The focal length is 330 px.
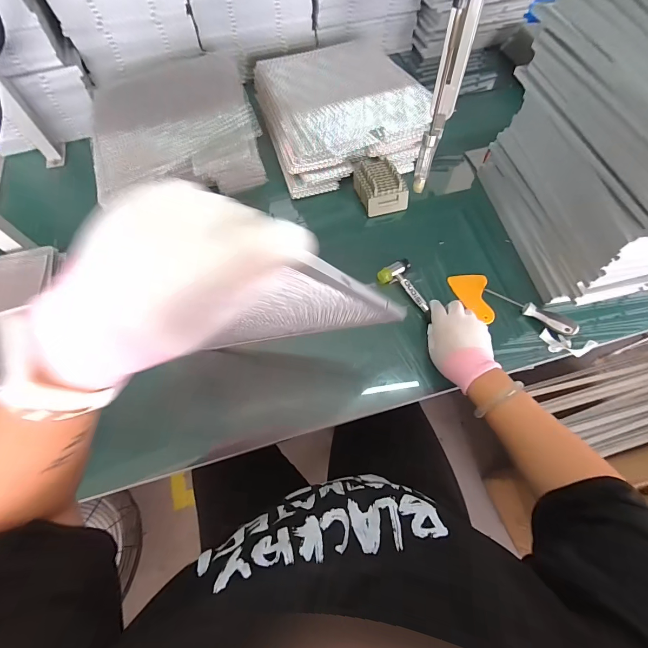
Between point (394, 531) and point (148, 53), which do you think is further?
point (148, 53)

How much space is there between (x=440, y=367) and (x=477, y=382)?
0.066 meters

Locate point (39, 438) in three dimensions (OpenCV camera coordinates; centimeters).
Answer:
(-17.7, 7.1, 20.5)

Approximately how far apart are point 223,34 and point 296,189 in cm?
43.8

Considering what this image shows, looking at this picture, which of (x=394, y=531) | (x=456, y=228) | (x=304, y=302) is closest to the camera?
(x=394, y=531)

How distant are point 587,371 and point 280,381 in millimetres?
681

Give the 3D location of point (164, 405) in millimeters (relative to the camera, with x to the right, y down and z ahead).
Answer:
(-299, 153, 621)

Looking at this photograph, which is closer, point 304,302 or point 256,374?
point 304,302

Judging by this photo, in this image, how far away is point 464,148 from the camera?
1205 mm

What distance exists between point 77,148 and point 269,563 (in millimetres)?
1002

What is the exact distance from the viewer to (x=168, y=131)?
57.4 cm

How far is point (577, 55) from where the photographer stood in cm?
43.0

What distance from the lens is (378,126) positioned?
0.648 meters

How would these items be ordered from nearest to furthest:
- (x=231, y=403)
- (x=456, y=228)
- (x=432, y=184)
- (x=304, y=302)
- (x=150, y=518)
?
(x=304, y=302), (x=231, y=403), (x=456, y=228), (x=150, y=518), (x=432, y=184)

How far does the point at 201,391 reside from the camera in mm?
675

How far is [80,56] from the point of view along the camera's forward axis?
2.336 feet

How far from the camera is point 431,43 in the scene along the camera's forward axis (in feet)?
2.838

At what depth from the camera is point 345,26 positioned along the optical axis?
83.8 cm

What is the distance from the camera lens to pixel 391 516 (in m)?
0.293

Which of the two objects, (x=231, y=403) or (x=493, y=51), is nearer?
(x=231, y=403)

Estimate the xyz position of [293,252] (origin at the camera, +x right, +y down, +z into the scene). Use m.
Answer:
(-0.016, -0.038, 0.174)

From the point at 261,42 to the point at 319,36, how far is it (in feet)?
0.490

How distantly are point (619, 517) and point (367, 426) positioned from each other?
17.67 inches
